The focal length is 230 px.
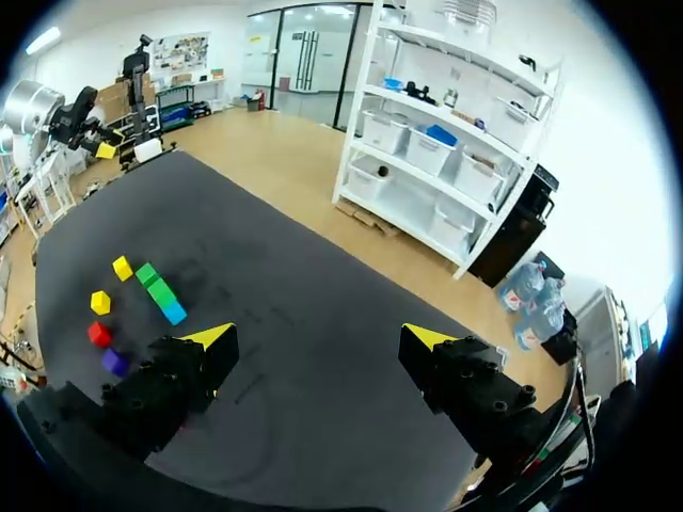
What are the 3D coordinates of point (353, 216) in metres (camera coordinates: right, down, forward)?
(0.211, -0.249, 1.731)

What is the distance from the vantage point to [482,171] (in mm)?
1007

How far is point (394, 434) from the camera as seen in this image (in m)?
0.223

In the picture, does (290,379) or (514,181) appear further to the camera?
(514,181)

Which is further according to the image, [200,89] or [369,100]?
[200,89]

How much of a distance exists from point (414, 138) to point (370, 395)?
1325mm

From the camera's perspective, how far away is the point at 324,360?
29.5cm

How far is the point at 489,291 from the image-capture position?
55.18 inches

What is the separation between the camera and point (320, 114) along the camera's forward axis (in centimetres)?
321.7

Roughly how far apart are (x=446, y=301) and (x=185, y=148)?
3137 millimetres

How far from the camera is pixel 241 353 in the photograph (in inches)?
10.95

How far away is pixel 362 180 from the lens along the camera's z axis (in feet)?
5.138

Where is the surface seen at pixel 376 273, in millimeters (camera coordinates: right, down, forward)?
(94, 48, 420)

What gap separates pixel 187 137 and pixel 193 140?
0.241 metres

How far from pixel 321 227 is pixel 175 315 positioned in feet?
4.481

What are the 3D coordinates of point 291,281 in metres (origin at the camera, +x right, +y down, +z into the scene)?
(-0.059, 0.056, 0.380)

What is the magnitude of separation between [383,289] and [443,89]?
1632mm

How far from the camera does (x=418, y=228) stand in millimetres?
1506

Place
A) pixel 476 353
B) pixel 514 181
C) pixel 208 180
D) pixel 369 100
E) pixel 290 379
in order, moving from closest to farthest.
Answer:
pixel 476 353 → pixel 290 379 → pixel 208 180 → pixel 514 181 → pixel 369 100

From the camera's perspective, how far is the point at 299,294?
0.364 m

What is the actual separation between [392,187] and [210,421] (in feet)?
6.266

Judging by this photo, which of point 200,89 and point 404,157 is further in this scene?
point 200,89

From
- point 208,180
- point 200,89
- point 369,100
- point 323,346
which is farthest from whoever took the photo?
point 200,89
